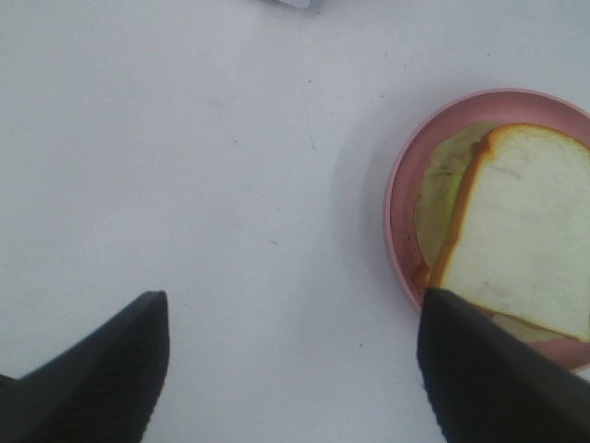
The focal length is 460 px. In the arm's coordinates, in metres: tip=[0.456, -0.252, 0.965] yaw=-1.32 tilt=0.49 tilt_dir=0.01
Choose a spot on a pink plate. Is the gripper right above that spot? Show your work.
Pink plate: pixel (401, 197)
Spot straight below the gripper: (249, 280)
Error right in the picture ~ 0.113 m
Error up in the picture ~ 0.061 m
Picture right, in the arm's axes = (cos(yaw), sin(yaw)) = (cos(-1.32), sin(-1.32)) = (0.248, -0.969)
Picture up, in the arm's axes = (-sin(yaw), cos(yaw)) = (0.969, 0.248)
Move = error right * picture right + error up * picture up = 0.113 * (0.248, -0.969) + 0.061 * (0.969, 0.248) = (0.087, -0.094) m
Target = tip + move = (0.456, -0.252) + (0.087, -0.094) = (0.543, -0.346) m
Length of the move = sqrt(0.087**2 + (-0.094)**2) = 0.128 m
Lined up (within 0.02 m)? 0.128 >= 0.02, so no
